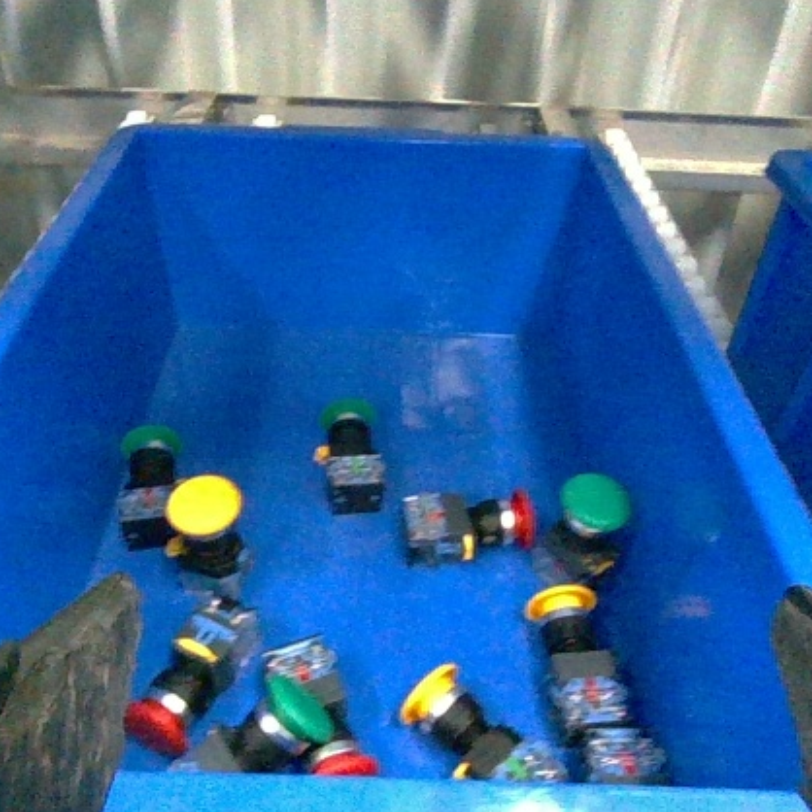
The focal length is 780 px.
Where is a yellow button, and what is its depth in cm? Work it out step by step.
Position in the image: (206, 507)
Endpoints: (166, 507), (241, 507)
Apparent size = 241 − 166 = 75 px
Physical size ≈ 4.1 cm
Depth = focal length × physical size ÷ apparent size = 780 × 4.1 ÷ 75 = 42.6 cm
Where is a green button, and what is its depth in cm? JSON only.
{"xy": [302, 711], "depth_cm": 34.1}
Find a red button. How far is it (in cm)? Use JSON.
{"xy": [154, 727], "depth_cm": 34.9}
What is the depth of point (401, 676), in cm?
41.1
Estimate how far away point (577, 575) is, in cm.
44.2
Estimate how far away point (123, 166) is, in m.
0.53
